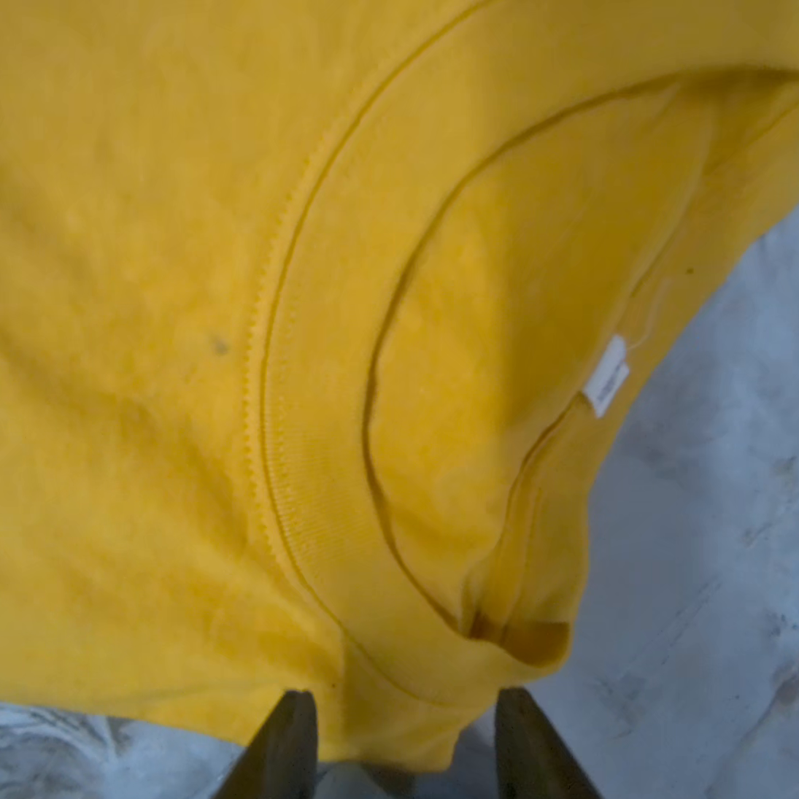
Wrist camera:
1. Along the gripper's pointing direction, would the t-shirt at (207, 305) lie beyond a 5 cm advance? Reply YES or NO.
NO.
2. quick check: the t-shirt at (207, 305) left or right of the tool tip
left
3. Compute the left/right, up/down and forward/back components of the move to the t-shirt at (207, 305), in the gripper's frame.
Left: 3.7 cm / up: 6.8 cm / forward: 2.5 cm.
